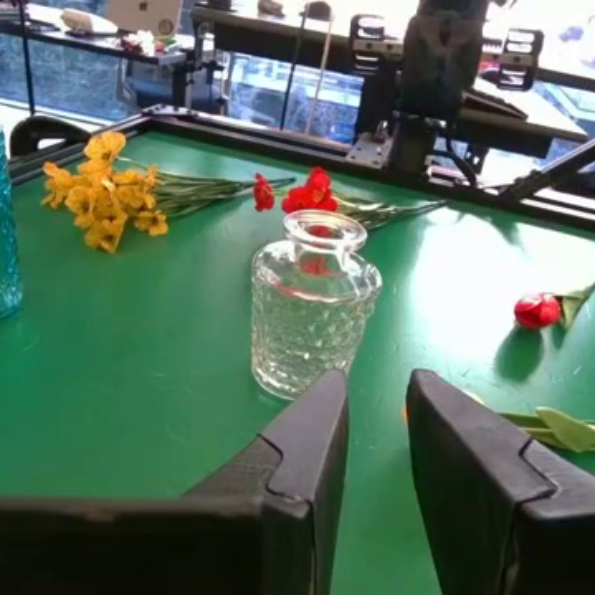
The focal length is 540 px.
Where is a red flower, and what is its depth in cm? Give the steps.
Pixel: (539, 311)
Opposite edges: (514, 315), (560, 307)
Size in the image = sqrt((560 - 514)^2 + (315 - 307)^2) = 47 px
True size: about 4.0 cm
Depth = focal length * true size / size in the image = 540 * 4.0 / 47 = 46.0 cm
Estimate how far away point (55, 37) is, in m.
2.034
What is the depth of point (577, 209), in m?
0.753
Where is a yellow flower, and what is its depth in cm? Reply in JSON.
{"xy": [149, 222], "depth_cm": 49.2}
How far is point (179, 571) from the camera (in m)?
0.036
